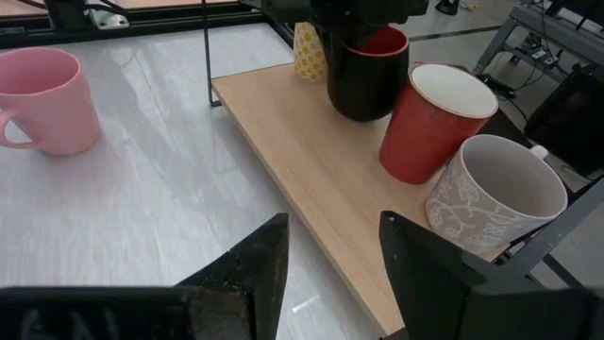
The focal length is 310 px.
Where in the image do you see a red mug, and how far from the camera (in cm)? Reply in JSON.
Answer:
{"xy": [431, 120], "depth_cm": 29.8}

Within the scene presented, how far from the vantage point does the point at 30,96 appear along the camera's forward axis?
0.29 meters

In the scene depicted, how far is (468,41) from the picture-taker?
2.84 m

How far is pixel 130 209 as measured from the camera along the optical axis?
0.34 meters

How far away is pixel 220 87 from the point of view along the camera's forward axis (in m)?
0.43

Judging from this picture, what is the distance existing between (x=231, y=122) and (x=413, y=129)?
0.26 meters

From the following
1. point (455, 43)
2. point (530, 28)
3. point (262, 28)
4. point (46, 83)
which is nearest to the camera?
point (46, 83)

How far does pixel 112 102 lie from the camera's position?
1.439 feet

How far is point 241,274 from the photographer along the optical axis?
0.06 meters

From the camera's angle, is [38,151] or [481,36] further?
[481,36]

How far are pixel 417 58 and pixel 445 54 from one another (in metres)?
0.33

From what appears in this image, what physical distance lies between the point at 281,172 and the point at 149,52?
0.36 m

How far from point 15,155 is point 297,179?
336 millimetres

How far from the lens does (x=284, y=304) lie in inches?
12.11

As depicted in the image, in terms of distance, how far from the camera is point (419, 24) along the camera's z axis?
9.574 feet

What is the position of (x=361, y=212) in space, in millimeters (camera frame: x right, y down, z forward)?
(64, 46, 341)

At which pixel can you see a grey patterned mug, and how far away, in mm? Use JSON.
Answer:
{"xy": [490, 197], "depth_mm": 254}

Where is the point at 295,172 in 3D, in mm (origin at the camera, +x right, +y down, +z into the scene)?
(-10, 0, 359)

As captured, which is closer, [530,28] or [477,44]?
[530,28]
